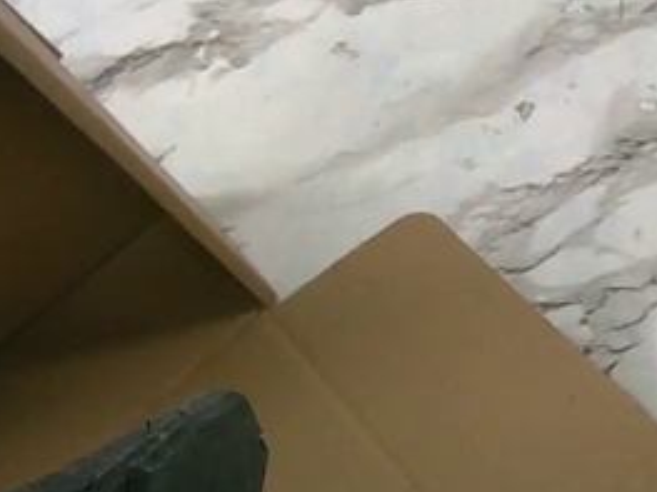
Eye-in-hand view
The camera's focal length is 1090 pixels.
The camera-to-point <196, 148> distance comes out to 405 millimeters.
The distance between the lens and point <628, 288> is 299 millimeters.
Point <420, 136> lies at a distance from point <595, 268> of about 84 millimeters.
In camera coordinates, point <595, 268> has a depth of 307 millimeters.
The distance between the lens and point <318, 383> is 327 millimeters.
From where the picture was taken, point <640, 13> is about 349 millimeters away.
